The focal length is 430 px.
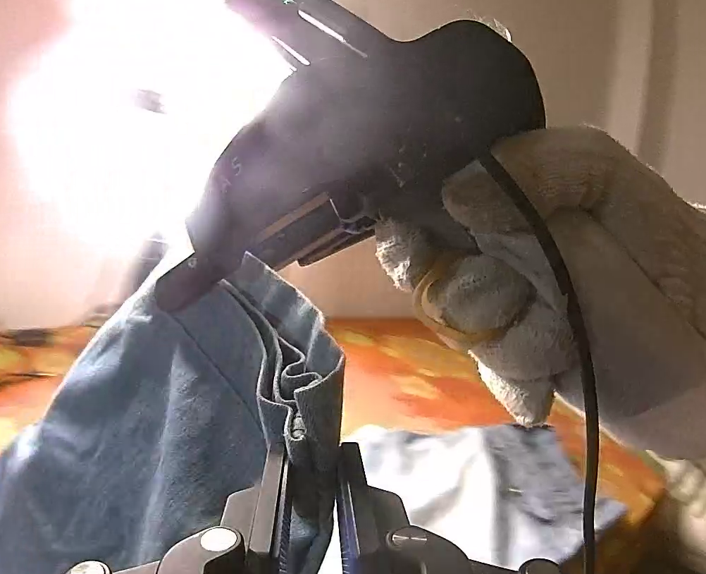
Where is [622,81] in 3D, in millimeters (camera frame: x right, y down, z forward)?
(887, -697, 1111)

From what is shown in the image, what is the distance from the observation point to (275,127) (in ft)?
0.325

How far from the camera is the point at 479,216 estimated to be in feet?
0.271

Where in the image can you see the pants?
[153, 411]

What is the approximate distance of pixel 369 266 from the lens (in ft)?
2.795

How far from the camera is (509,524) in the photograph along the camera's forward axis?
1.197 ft

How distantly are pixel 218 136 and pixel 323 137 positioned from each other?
1.797 ft

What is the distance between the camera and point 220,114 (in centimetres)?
56.8

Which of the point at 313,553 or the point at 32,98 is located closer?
the point at 313,553

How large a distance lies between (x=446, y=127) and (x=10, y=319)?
0.681 m

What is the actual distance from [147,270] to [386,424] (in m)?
0.352

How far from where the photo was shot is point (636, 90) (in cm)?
108.2

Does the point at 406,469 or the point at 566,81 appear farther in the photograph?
the point at 566,81

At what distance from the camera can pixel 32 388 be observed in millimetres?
406

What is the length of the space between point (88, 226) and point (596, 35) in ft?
4.540

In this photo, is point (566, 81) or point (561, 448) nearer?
point (561, 448)

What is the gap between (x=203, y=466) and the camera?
120 mm

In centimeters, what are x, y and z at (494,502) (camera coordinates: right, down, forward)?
(15.0, 21.4, 39.0)
